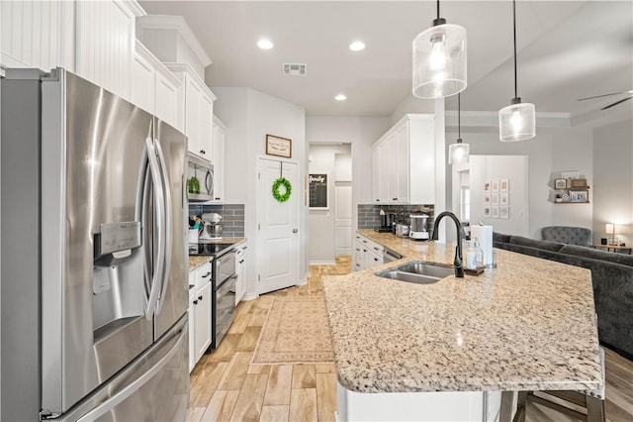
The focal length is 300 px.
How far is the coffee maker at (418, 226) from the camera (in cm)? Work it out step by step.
Edge pixels: (419, 212), (419, 240)
Real size ~ 33.7 cm
Apparent size = 240 - 212 = 28 px
Distance = focal length * real size / apparent size = 300 * 33.7 / 28 = 361.1 cm
